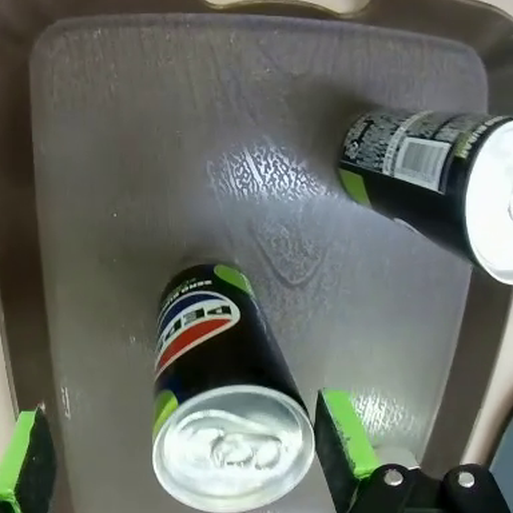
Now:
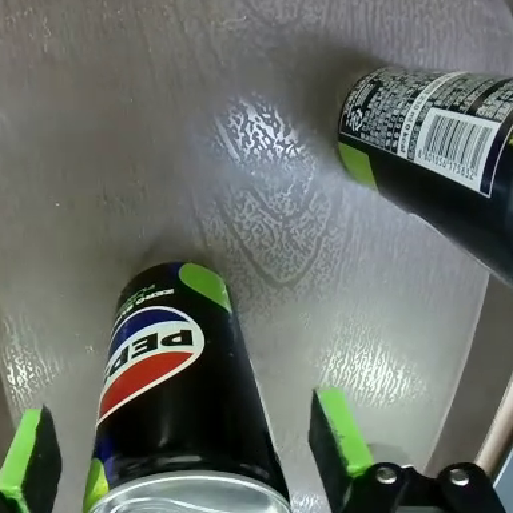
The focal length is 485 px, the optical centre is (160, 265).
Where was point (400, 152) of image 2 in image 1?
[384, 171]
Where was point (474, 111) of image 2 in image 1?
[434, 137]
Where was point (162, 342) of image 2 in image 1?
[207, 313]
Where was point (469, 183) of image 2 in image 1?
[430, 186]
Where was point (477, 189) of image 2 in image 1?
[435, 189]
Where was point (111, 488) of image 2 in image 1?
[180, 404]
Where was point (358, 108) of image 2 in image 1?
[355, 141]
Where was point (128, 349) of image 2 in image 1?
[181, 319]
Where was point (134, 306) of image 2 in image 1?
[180, 293]
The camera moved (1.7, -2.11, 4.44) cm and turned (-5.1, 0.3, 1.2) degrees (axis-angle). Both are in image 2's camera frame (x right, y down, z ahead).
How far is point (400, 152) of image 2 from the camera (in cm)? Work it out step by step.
In image 1: (384, 171)
Lens distortion: too large to triangulate
Depth ≈ 12.5 cm
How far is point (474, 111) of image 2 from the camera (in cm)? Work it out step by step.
In image 1: (434, 137)
Lens distortion: too large to triangulate
Depth ≈ 9.4 cm
